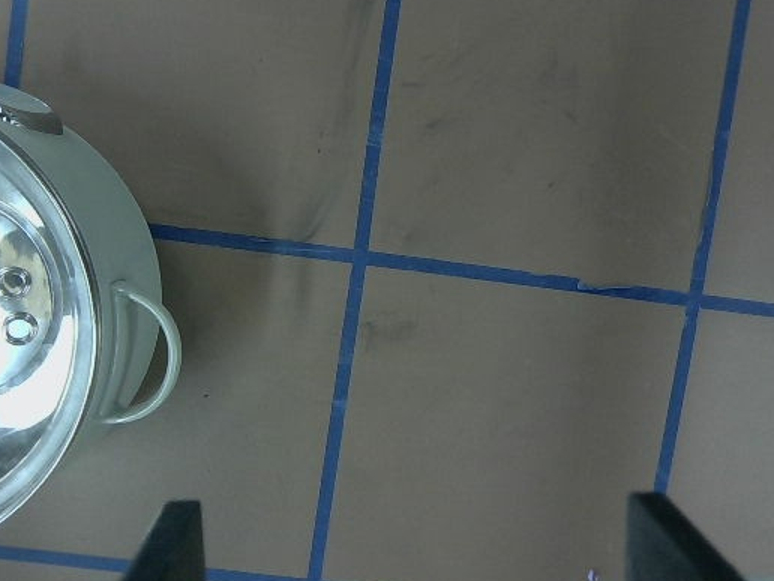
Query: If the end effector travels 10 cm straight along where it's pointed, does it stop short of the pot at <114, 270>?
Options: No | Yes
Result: Yes
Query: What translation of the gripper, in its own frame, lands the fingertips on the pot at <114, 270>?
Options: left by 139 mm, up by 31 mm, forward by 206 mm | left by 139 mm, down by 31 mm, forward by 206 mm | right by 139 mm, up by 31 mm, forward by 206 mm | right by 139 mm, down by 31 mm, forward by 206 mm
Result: left by 139 mm, up by 31 mm, forward by 206 mm
